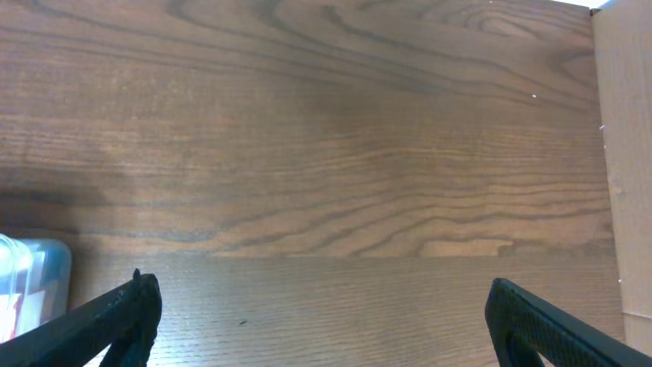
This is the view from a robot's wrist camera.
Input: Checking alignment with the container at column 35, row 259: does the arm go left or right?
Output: left
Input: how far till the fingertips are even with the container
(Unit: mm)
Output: around 125 mm
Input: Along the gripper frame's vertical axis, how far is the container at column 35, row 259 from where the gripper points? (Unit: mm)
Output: down 83 mm
